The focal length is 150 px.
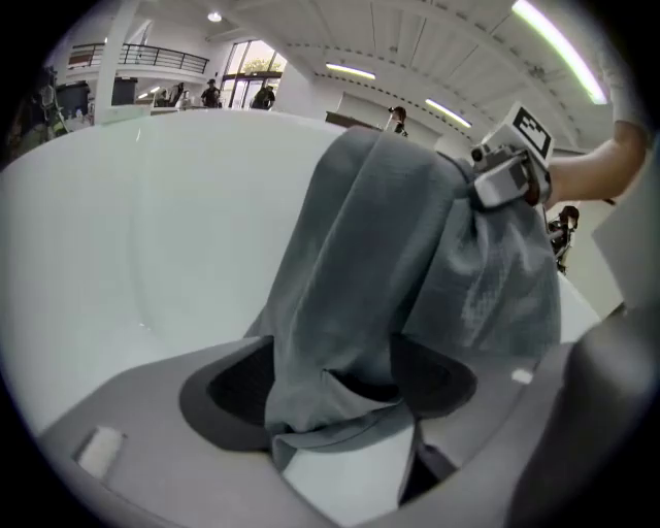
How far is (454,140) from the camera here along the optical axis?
10.982 ft

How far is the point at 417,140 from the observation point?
12.302ft
